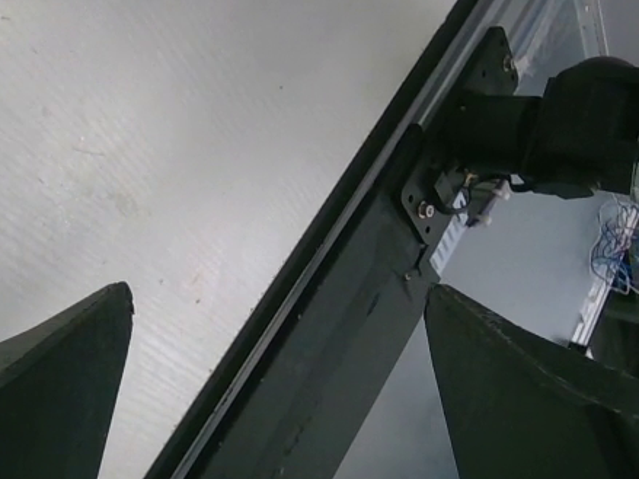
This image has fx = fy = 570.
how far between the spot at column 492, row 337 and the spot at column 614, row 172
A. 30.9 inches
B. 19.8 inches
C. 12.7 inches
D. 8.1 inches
C
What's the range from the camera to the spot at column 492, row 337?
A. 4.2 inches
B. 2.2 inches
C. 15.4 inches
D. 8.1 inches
A
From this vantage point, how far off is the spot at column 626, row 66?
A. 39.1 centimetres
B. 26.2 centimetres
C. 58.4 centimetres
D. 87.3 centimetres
A
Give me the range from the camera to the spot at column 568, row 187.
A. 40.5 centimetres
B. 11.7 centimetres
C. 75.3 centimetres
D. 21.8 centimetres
A
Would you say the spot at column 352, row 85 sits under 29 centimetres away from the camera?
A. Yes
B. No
B
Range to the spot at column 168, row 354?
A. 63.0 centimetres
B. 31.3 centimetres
B
